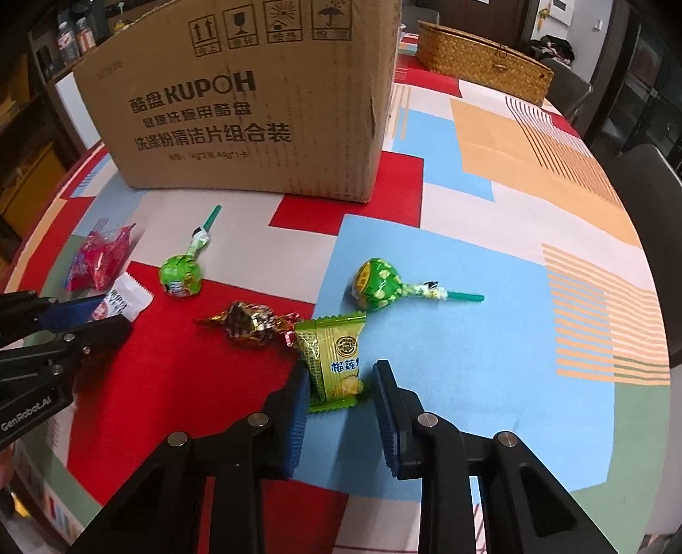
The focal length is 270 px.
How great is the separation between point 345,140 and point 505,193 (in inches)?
5.81

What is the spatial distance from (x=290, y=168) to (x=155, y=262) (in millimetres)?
113

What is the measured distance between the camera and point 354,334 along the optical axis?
0.370 feet

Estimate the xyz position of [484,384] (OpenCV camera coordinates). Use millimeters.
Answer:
(74, 54, 119)

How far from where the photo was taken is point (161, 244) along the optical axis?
0.167 m

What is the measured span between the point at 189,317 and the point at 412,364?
0.412 ft

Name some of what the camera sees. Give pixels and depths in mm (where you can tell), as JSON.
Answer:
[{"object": "woven basket", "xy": [483, 63]}, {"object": "green durian candy packet", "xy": [335, 359], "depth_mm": 110}, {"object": "cardboard box", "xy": [257, 96], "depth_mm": 115}, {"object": "gold-brown wrapped candy", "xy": [248, 324], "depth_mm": 120}, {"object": "round table", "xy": [537, 175], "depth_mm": 213}]

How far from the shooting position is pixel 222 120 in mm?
130

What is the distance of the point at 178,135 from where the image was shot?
14.2 cm

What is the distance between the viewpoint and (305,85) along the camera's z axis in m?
0.107

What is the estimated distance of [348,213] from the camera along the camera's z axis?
0.175 meters

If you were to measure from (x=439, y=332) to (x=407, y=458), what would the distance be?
0.272 feet

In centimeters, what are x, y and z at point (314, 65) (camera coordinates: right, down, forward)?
(-1.2, -9.7, 9.7)

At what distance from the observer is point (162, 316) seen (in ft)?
0.457

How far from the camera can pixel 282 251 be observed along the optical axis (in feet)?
0.527

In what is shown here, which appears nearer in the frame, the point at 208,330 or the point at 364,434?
the point at 364,434

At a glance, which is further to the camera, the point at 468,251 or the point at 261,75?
the point at 468,251

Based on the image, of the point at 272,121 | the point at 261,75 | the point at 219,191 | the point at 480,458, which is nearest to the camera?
the point at 480,458
